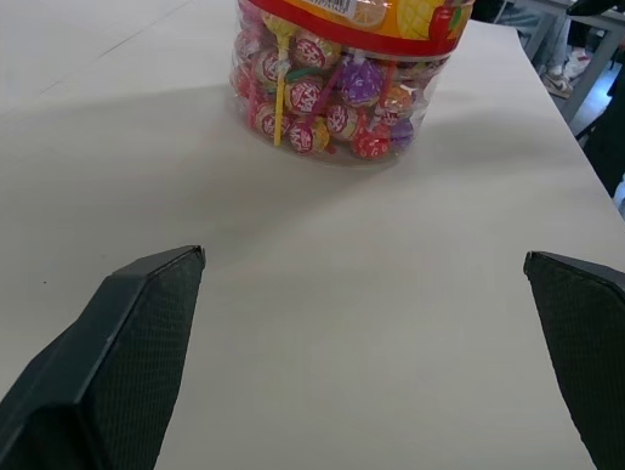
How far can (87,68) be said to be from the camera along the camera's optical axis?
30.3 centimetres

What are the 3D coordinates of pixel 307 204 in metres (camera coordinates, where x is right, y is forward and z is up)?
(-0.002, 0.243, 0.015)

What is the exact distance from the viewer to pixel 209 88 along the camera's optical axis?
0.312 m

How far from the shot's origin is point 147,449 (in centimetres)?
7.3

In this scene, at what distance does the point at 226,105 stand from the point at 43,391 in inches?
10.34

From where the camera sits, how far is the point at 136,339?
68 mm

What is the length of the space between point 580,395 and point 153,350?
70 millimetres

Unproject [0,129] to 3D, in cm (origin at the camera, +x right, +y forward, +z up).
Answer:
(-15.2, 23.8, 5.2)

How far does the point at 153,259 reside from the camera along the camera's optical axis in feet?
0.291

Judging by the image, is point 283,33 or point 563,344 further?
point 283,33

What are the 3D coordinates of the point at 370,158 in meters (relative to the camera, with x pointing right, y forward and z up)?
(0.034, 0.283, 0.045)

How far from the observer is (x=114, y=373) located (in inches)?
2.48

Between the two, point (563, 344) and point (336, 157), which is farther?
point (336, 157)

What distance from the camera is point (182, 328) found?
0.089m

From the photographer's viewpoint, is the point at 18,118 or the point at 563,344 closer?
the point at 563,344

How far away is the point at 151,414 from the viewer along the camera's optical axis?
0.074 meters

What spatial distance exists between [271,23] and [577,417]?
243 mm

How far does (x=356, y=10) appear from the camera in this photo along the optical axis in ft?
0.785

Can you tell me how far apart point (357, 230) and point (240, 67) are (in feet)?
0.427

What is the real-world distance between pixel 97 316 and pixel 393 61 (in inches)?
8.89
